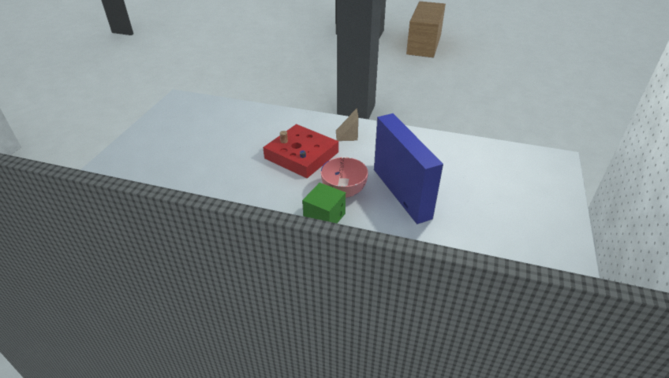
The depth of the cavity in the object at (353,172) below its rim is 5.8 cm.
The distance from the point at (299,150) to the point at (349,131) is 16.0 cm.
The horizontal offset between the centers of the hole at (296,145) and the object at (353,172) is 18.3 cm.
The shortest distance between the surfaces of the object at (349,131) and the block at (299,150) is 3.9 cm.
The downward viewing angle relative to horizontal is 41 degrees.
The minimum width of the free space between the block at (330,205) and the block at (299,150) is 9.9 cm.
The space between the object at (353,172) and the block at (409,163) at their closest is 4.7 cm.
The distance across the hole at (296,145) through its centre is 2.7 cm.
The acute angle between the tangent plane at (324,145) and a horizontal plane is 1 degree.
